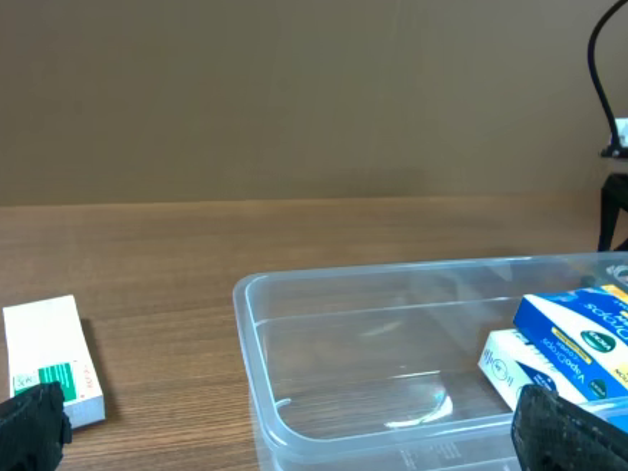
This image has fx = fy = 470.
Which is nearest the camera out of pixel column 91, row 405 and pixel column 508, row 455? Pixel column 508, row 455
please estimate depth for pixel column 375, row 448 Around 19.0 cm
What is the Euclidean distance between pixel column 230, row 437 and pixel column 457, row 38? Around 54.1 cm
